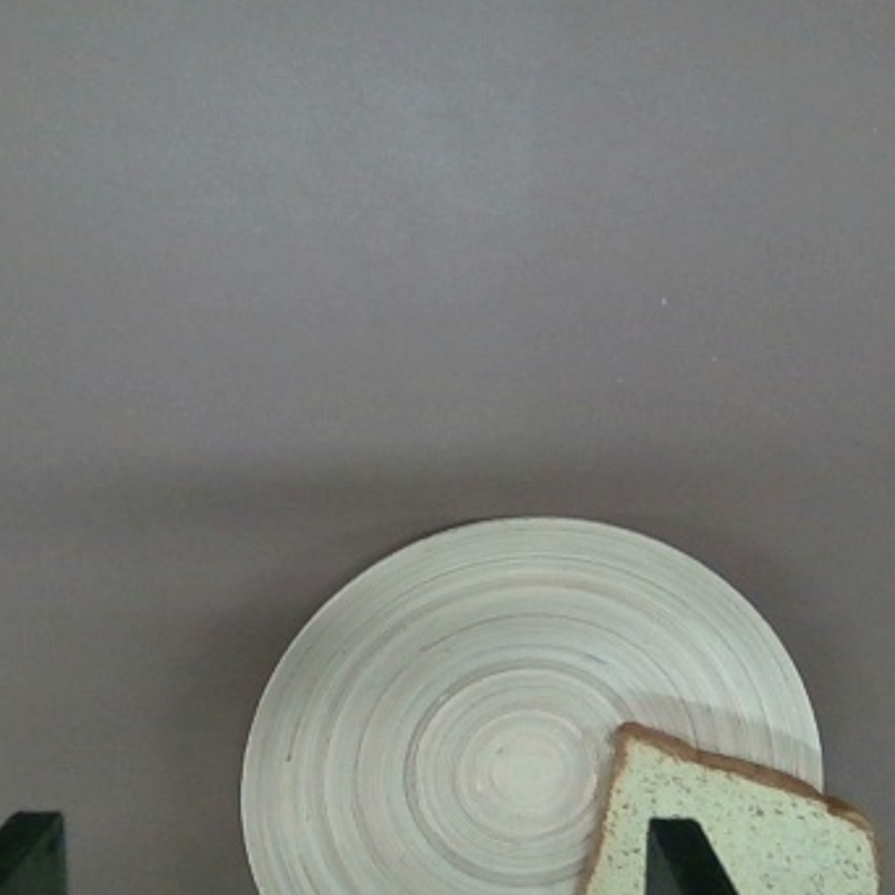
To reach the bread, what x, y, z offset in cm should be added to the fingertip position? Axes are the camera's: x right, y down, z forward. Answer: (19.8, 13.7, 34.4)
